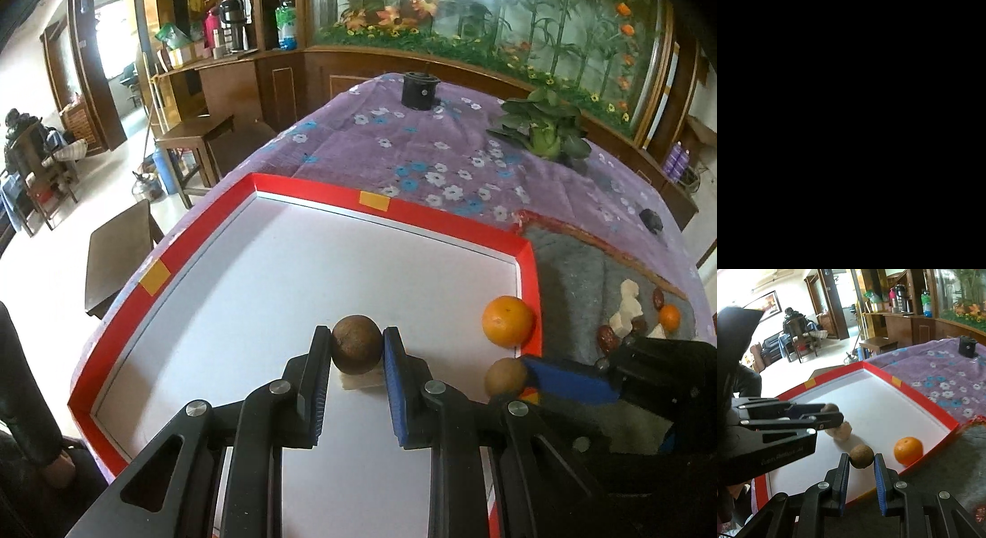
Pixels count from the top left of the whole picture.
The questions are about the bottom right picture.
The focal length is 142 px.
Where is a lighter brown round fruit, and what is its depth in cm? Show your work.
Pixel: (861, 456)
Endpoints: (856, 446), (867, 467)
Size in pixels = sqrt((867 - 856)^2 + (467 - 446)^2) = 24 px
True size ≈ 2.0 cm
Distance = focal length * true size / size in pixels = 142 * 2.0 / 24 = 11.8 cm
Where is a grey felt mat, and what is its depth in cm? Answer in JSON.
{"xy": [973, 466], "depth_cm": 13.0}
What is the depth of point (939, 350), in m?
0.354
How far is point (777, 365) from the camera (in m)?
3.096
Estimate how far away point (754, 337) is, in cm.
288.4
